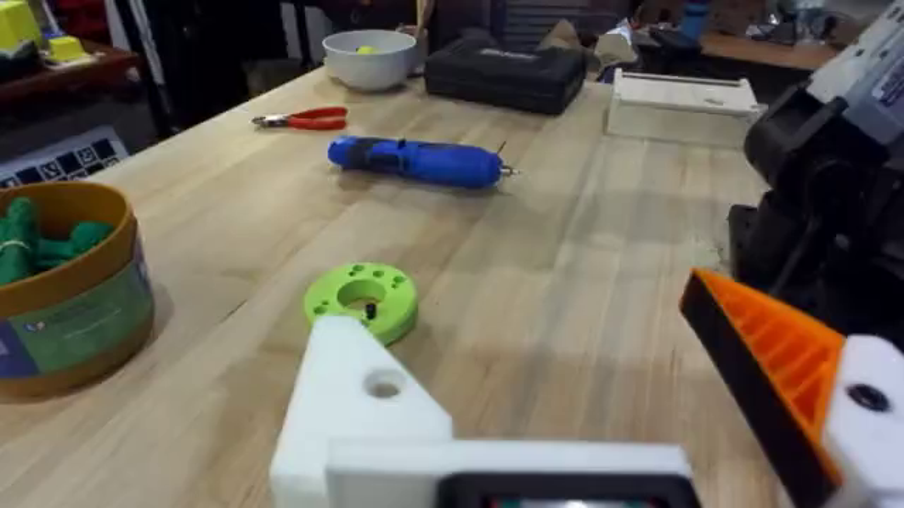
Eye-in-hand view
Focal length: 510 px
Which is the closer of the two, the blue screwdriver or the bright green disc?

The closer one is the bright green disc.

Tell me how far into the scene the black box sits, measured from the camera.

It's roughly 76 centimetres from the lens.

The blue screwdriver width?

About 4 centimetres.

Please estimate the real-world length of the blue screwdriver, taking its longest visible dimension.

Roughly 23 centimetres at its longest.

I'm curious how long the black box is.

Roughly 25 centimetres at its longest.

